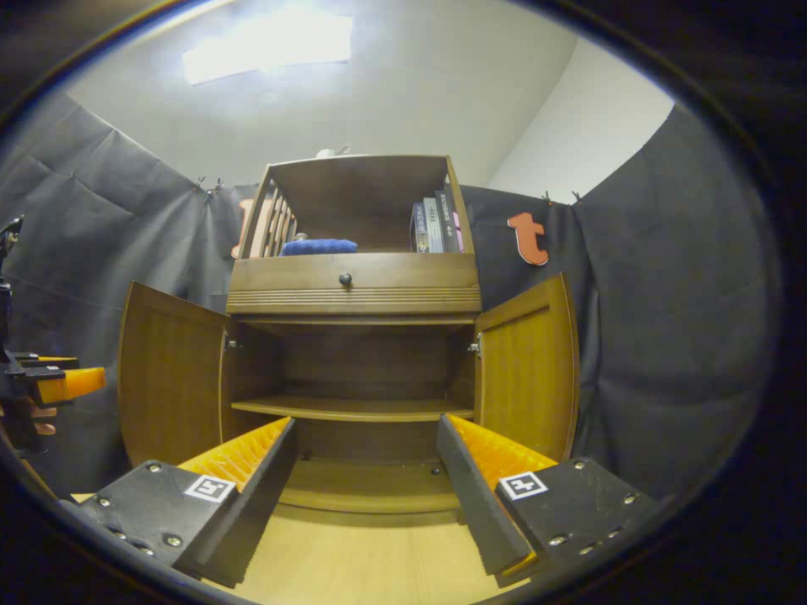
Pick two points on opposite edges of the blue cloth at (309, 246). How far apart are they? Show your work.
Real size ≈ 17.9 cm
Opposite edges: (282, 248), (356, 244)
Apparent size = √((356 - 282)² + (248 - 244)²) = 74 px
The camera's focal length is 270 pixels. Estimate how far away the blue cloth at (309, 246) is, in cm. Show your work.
Depth = focal length · real size / apparent size = 270 · 17.9 / 74 = 65.3 cm
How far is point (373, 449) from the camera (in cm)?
84.2
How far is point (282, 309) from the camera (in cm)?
54.2
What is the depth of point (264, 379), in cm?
72.0
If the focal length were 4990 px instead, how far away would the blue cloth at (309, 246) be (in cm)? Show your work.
Depth = focal length · real size / apparent size = 4990 · 17.9 / 74 = 1207.0 cm
